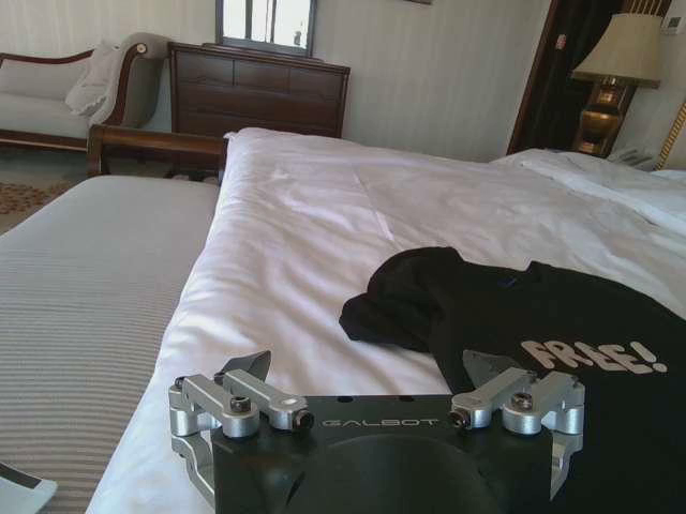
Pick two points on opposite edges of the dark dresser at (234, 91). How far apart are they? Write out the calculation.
True span ≈ 113.2 cm
Edges: (171, 88), (345, 98)
Span in pixels = √((345 − 171)² + (98 − 88)²) = 174 px
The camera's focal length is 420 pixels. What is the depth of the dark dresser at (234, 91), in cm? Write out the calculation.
Depth = focal length × true span ÷ span in pixels = 420 × 113.2 ÷ 174 = 273.2 cm
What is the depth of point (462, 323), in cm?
45.7
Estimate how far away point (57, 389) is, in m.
0.551
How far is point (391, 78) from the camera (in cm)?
333.4
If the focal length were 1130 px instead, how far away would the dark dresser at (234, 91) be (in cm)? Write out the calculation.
Depth = focal length × true span ÷ span in pixels = 1130 × 113.2 ÷ 174 = 735.1 cm
